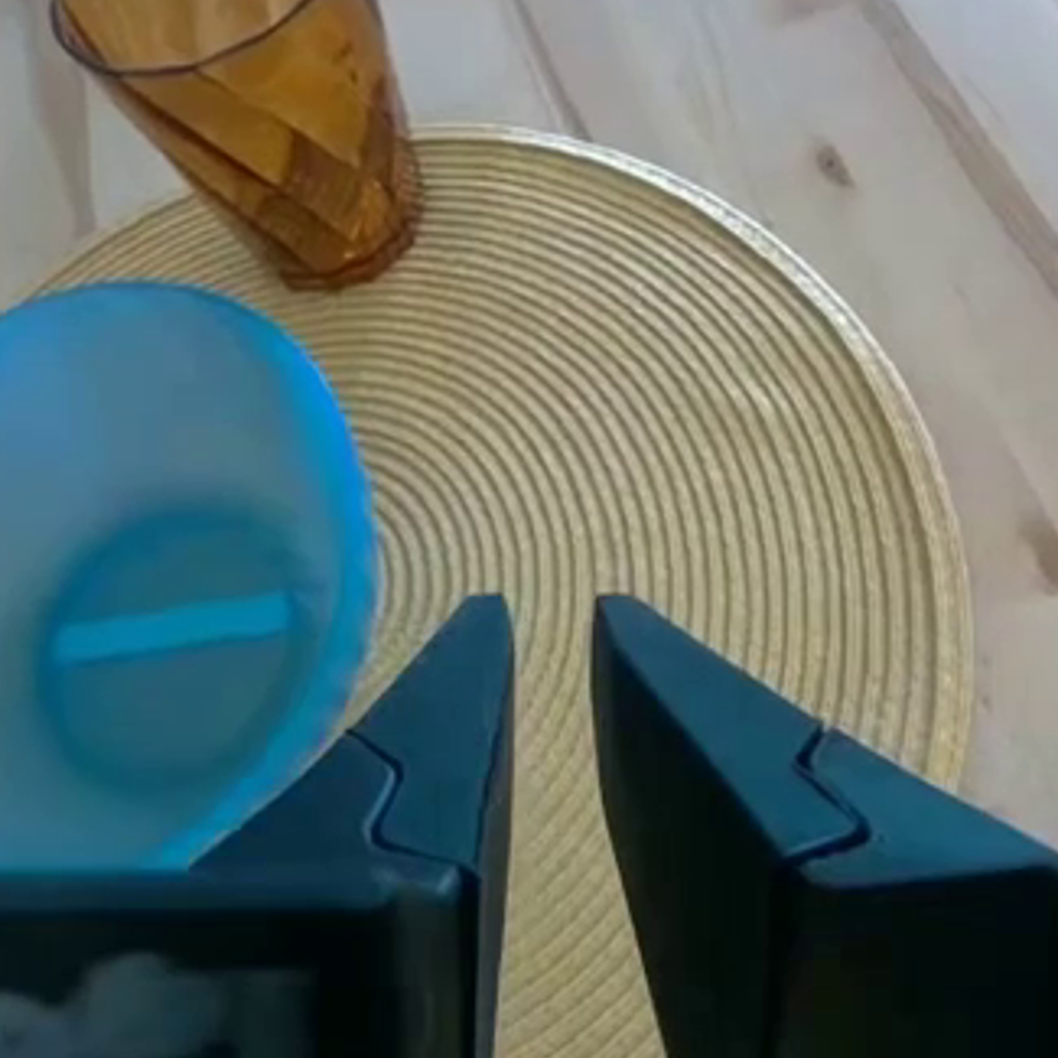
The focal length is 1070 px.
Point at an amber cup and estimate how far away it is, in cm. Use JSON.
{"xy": [219, 11], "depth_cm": 33.2}
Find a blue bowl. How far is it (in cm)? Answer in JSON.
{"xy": [66, 613], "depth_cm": 33.2}
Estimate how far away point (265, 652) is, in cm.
31.1
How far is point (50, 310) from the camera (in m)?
0.306
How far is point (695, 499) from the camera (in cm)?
30.1
